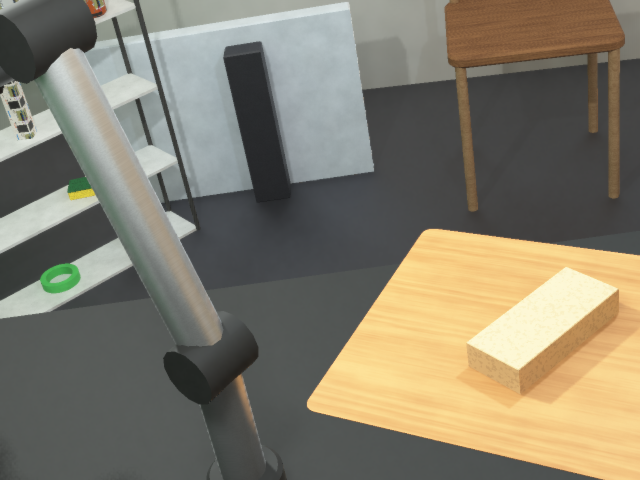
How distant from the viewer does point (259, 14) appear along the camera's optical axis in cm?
339.2

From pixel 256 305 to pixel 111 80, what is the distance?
1.835 meters

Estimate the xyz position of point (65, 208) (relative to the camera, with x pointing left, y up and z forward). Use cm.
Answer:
(67.9, 8.4, 264.2)

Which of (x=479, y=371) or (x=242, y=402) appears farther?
(x=479, y=371)

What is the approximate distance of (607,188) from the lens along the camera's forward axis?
8.958ft

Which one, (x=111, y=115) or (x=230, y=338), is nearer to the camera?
(x=111, y=115)

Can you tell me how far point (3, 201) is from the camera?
3.248 meters

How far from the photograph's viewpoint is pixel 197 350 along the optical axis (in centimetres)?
79.6

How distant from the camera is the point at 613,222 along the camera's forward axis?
8.500ft

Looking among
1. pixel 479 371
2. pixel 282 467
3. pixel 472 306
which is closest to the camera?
pixel 282 467

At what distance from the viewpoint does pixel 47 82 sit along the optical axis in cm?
72.2

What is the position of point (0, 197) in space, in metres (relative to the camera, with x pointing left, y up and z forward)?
(1.057, 0.141, 3.275)

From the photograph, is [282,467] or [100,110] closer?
[100,110]

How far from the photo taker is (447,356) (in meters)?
1.034

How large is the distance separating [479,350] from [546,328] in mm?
72

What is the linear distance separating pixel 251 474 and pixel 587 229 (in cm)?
188.3

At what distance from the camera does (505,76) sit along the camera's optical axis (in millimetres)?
3420

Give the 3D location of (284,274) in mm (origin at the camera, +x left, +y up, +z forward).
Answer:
(95, -92, 2636)

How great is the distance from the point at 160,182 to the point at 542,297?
80.66 inches

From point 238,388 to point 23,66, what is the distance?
12.30 inches

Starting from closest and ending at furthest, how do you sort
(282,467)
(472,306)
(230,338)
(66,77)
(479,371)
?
(66,77) → (230,338) → (282,467) → (479,371) → (472,306)

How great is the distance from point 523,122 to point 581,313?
7.207ft

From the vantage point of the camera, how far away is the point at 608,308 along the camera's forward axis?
1029 mm
